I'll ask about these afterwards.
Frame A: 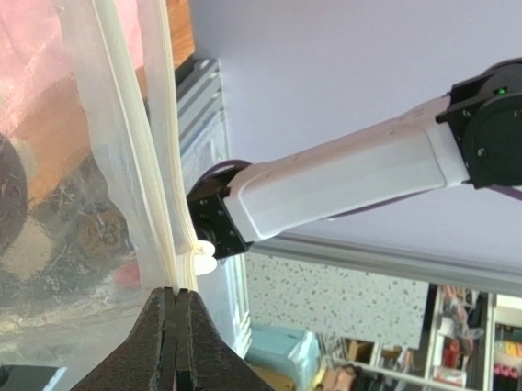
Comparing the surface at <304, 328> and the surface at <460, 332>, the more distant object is the surface at <460, 332>.
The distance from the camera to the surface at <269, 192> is 511 mm.
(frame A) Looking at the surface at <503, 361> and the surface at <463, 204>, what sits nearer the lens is the surface at <463, 204>.
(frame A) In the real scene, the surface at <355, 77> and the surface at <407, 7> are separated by 105 mm, point to point.
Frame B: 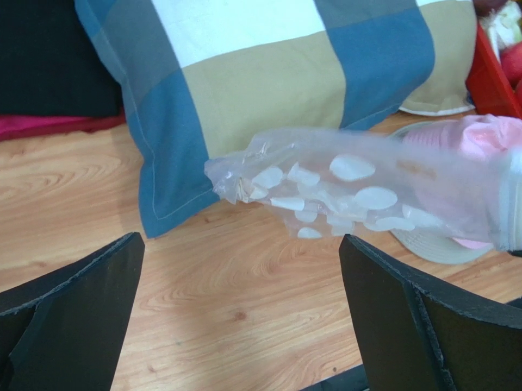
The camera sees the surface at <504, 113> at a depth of 627 mm.
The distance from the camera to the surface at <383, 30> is 491 mm.
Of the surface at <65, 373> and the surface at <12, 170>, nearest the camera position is the surface at <65, 373>.
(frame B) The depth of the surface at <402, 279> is 99 mm.
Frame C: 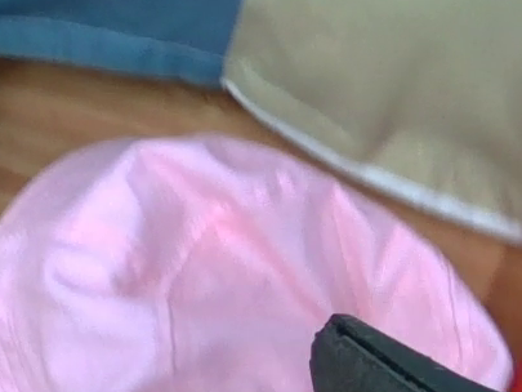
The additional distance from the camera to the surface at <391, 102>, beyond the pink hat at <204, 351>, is 128 mm.
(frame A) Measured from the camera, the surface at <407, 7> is 724 mm away.
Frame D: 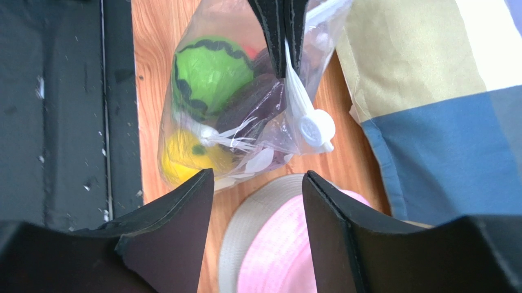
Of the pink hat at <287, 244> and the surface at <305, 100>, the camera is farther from the pink hat at <287, 244>.
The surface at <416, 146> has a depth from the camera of 344 mm.
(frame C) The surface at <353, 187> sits 459 mm from the camera.
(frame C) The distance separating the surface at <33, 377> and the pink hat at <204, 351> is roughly 80 mm.
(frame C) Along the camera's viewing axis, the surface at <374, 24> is 401 mm out.
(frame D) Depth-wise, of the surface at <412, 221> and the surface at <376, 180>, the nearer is the surface at <412, 221>.
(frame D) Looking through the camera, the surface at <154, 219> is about 80 mm away.
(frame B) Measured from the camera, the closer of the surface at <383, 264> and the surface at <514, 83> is the surface at <383, 264>.
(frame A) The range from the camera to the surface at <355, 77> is 791 mm.
